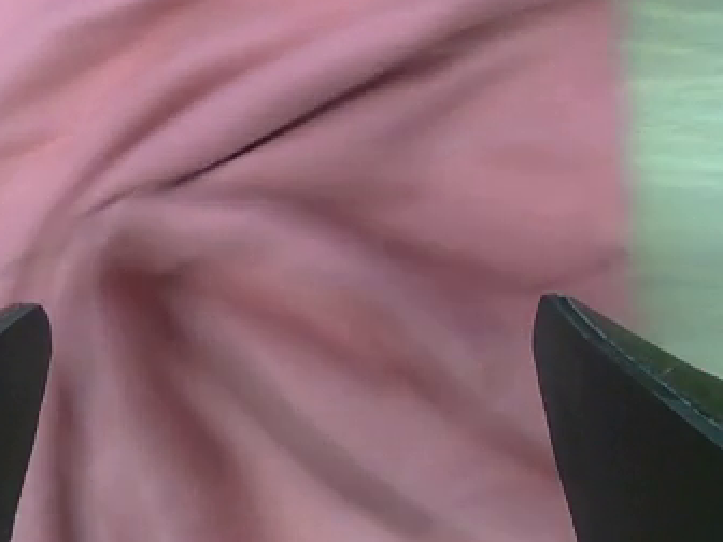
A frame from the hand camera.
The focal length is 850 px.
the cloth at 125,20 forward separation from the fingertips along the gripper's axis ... 15 cm
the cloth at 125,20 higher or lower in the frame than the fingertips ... Higher
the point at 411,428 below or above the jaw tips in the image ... Below
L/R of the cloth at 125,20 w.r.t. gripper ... Left
